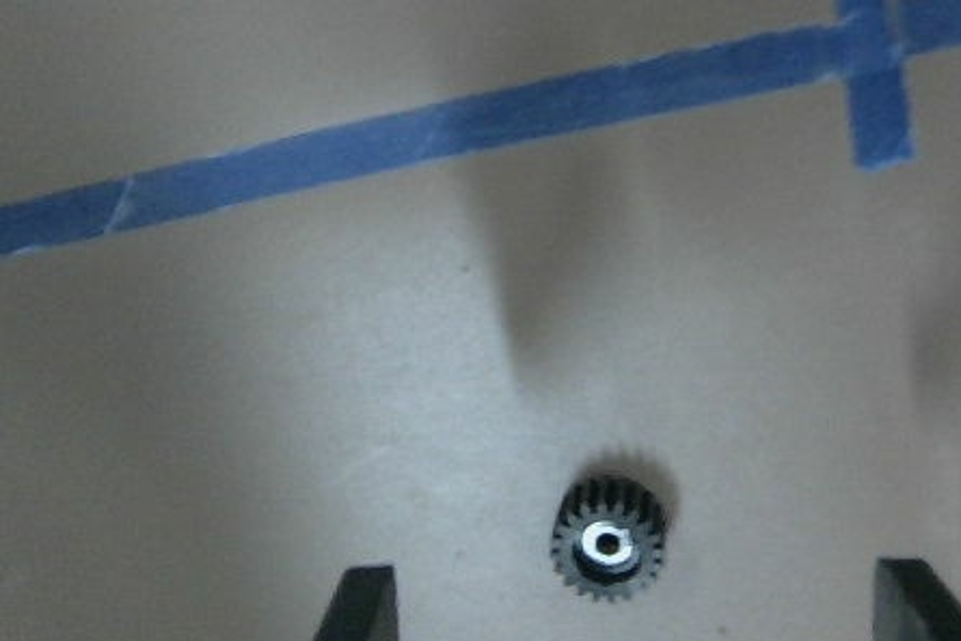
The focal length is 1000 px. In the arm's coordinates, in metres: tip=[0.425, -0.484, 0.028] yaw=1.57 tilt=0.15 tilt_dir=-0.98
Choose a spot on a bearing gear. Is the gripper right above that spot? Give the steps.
Bearing gear: pixel (610, 544)
Going straight down, the gripper lands at: (639, 516)
Error right in the picture ≈ -0.006 m
Error up in the picture ≈ -0.007 m
Picture right, in the arm's axes = (cos(yaw), sin(yaw)) = (cos(1.57), sin(1.57)) = (0.001, 1.000)
Picture up, in the arm's axes = (-sin(yaw), cos(yaw)) = (-1.000, 0.001)
Move = error right * picture right + error up * picture up = -0.006 * (0.001, 1.000) + (-0.007) * (-1.000, 0.001) = (0.007, -0.006) m
Target = tip + move = (0.425, -0.484) + (0.007, -0.006) = (0.432, -0.490) m
Length of the move = sqrt(0.007^2 + (-0.006)^2) = 0.009 m
Lined up (within 0.02 m)? 0.009 < 0.02, so yes
